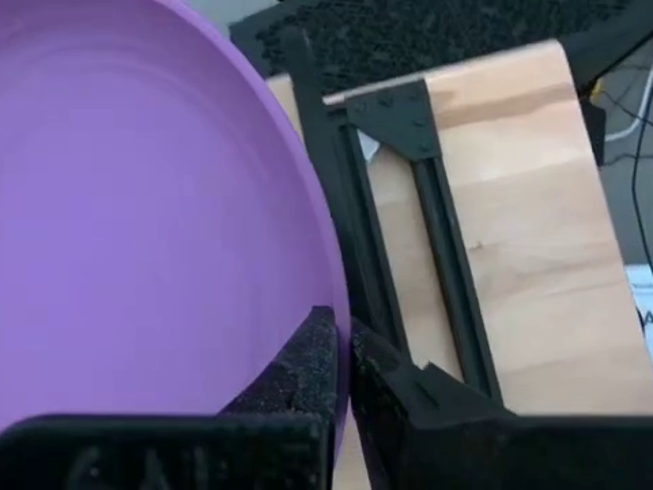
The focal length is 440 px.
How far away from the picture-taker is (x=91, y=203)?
14.4 cm

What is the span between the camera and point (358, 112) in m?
0.334

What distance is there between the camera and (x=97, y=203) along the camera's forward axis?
144 mm

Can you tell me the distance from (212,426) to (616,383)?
1.175 ft

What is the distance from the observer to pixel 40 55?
0.443 ft

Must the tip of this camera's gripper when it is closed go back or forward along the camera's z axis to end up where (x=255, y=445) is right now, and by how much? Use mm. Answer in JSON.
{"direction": "back", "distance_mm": 74}

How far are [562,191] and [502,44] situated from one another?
4.94 inches

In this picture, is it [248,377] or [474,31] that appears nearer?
[248,377]

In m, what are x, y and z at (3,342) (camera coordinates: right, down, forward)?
(-0.121, 0.036, 0.154)

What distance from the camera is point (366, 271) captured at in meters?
0.327

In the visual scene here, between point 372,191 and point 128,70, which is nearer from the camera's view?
point 128,70

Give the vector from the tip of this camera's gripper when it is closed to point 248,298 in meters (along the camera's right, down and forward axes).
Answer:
(-0.025, -0.003, 0.019)

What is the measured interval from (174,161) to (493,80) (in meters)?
0.289

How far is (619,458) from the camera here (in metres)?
0.038

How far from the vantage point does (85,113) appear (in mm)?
139

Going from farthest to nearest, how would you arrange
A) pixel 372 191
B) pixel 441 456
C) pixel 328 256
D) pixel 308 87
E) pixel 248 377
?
pixel 372 191 → pixel 308 87 → pixel 248 377 → pixel 328 256 → pixel 441 456

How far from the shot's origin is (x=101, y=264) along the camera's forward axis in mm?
146

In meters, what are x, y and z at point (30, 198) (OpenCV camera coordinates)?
(-0.106, -0.017, 0.149)

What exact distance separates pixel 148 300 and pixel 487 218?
262 mm

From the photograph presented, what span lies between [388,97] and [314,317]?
271 mm

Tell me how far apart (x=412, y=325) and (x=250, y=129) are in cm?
24.3

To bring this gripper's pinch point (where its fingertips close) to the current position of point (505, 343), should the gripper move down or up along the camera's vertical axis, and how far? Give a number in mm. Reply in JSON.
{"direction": "down", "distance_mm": 50}

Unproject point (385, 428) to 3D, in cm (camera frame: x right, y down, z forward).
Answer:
(0.9, 2.8, 6.9)

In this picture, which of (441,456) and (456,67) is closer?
(441,456)

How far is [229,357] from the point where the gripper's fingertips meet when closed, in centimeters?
4.1

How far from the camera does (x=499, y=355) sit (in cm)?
31.9

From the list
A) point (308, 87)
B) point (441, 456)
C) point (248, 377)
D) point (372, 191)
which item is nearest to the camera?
point (441, 456)
